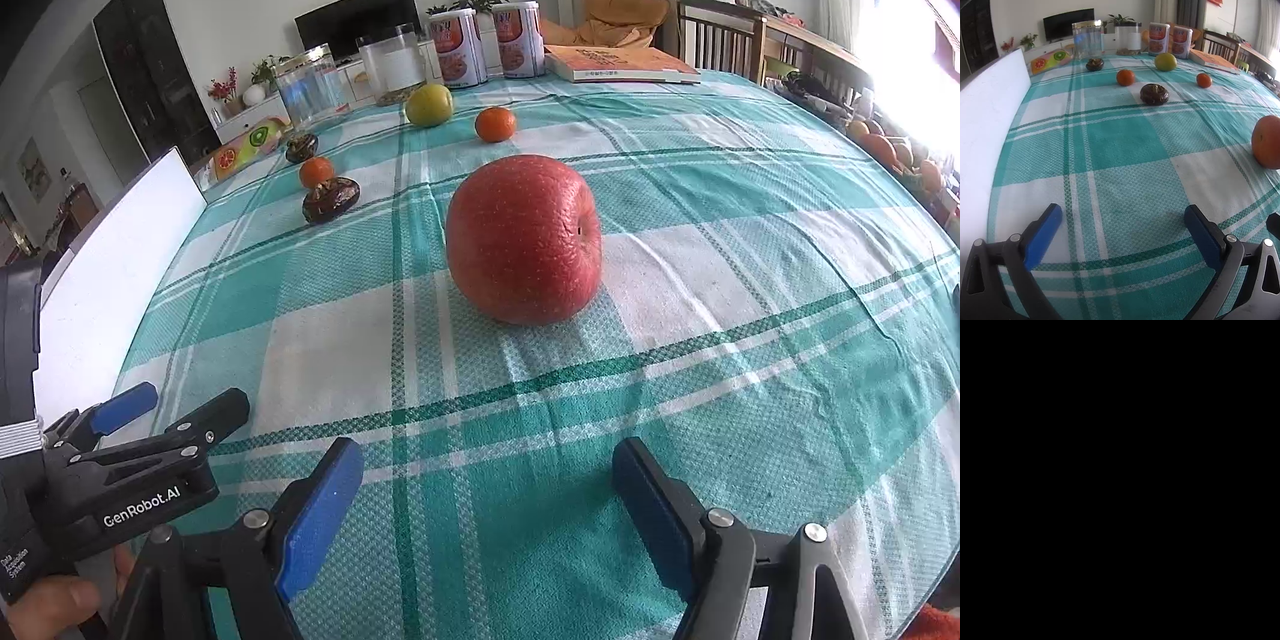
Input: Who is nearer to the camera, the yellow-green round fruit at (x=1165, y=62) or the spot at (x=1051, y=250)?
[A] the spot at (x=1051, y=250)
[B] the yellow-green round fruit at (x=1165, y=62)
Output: [A] the spot at (x=1051, y=250)
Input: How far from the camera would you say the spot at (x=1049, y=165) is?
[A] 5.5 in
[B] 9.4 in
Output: [A] 5.5 in
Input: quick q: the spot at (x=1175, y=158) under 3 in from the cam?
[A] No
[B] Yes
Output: [A] No
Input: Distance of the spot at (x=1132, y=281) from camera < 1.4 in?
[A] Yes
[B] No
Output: [B] No
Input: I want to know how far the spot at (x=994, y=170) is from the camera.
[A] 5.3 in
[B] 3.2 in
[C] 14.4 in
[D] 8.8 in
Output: [A] 5.3 in
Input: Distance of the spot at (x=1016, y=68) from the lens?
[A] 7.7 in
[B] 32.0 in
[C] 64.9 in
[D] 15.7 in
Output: [A] 7.7 in
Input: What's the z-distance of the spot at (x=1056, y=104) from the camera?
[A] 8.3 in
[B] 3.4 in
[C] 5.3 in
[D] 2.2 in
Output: [A] 8.3 in
